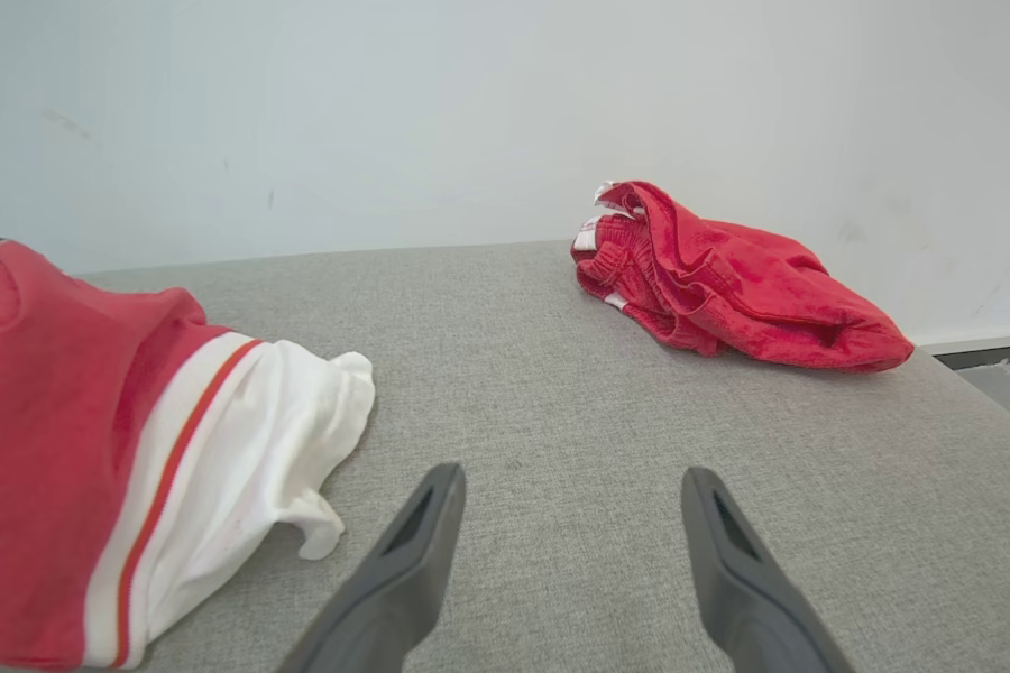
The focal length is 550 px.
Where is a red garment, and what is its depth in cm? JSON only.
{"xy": [718, 284], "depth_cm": 27.7}
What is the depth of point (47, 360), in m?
0.138
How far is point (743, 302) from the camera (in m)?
0.287
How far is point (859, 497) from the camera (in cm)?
22.8
